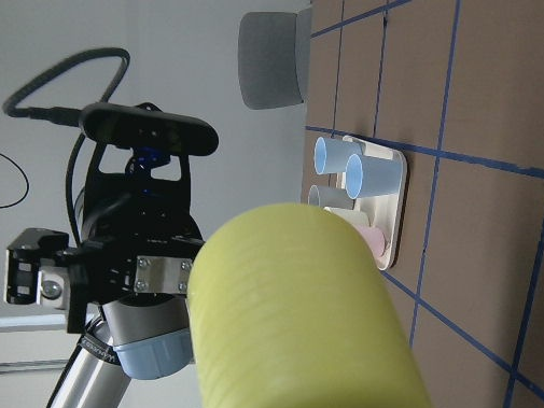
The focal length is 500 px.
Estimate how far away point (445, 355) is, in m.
0.757
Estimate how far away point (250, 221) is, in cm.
17.0
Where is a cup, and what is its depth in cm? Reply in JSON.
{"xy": [332, 153], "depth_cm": 100.9}
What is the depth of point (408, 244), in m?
0.857
